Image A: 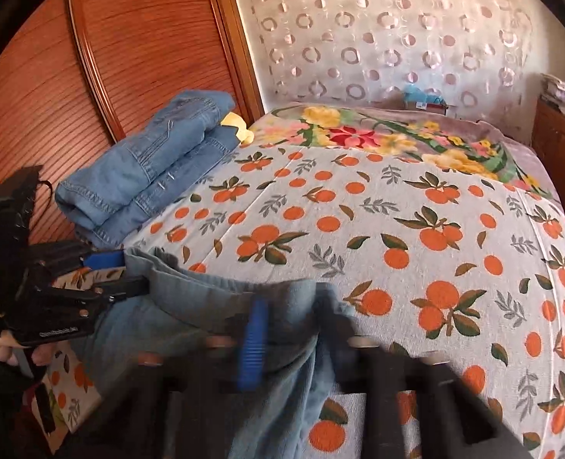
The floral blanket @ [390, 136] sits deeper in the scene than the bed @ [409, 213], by 65 cm.
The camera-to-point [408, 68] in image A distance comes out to 129 cm.
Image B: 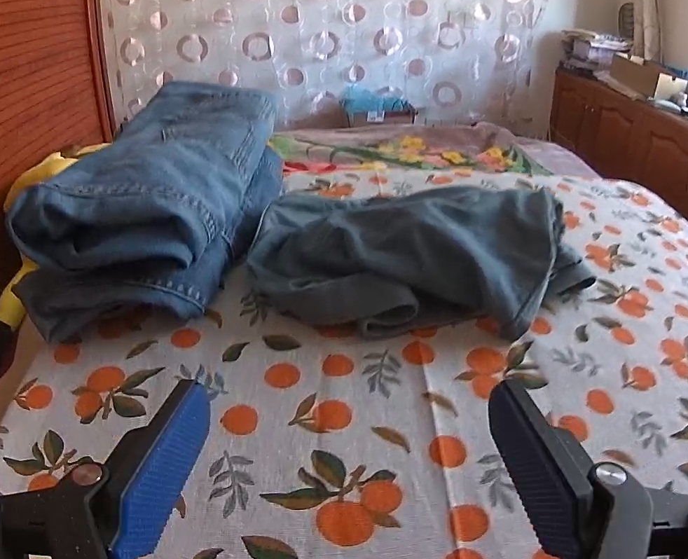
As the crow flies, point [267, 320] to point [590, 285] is 26 cm.
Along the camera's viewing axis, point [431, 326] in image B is 29 cm out.
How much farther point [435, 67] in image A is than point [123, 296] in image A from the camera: 101 cm.
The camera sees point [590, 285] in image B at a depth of 32 cm.
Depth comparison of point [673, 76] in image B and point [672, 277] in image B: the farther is point [673, 76] in image B.
